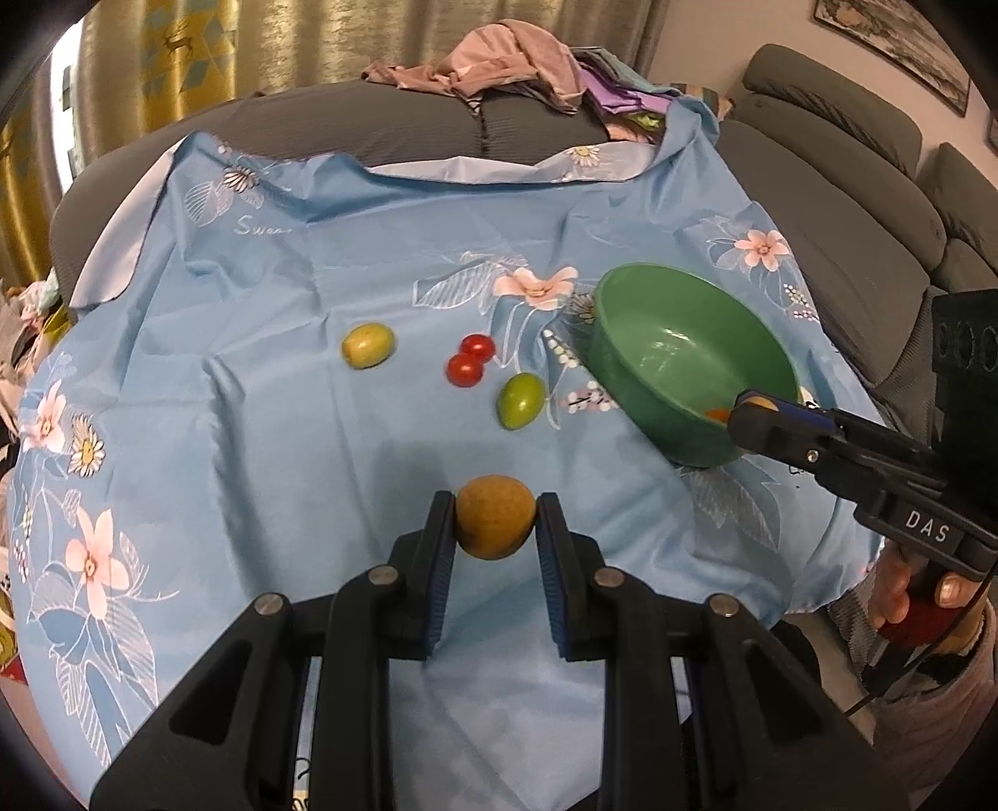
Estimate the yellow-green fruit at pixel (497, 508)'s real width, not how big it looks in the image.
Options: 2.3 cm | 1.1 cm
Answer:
2.3 cm
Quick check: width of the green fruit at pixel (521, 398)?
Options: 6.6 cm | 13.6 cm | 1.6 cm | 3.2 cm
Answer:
3.2 cm
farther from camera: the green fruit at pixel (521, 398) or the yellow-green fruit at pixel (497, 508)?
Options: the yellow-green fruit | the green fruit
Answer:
the green fruit
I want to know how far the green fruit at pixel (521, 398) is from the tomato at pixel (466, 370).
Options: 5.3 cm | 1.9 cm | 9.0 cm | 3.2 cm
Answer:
5.3 cm
